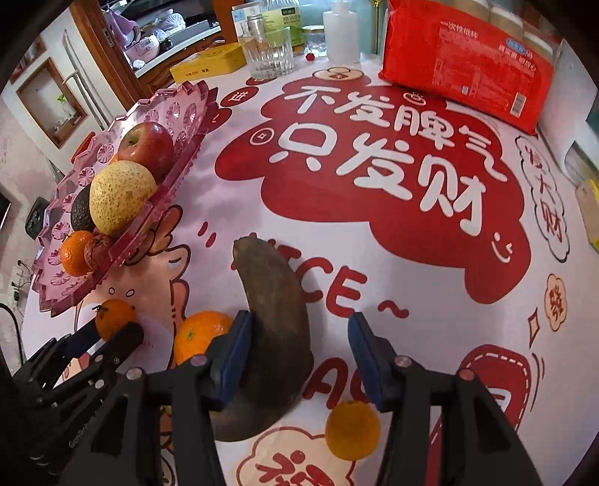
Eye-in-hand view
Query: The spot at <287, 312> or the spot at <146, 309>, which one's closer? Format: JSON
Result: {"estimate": "spot at <287, 312>"}
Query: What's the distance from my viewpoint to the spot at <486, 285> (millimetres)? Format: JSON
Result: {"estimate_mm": 129}
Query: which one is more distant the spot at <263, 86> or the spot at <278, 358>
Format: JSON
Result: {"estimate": "spot at <263, 86>"}
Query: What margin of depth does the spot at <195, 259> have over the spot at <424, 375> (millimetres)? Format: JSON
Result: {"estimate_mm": 101}
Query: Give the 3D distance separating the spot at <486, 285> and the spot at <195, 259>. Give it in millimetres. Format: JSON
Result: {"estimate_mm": 226}
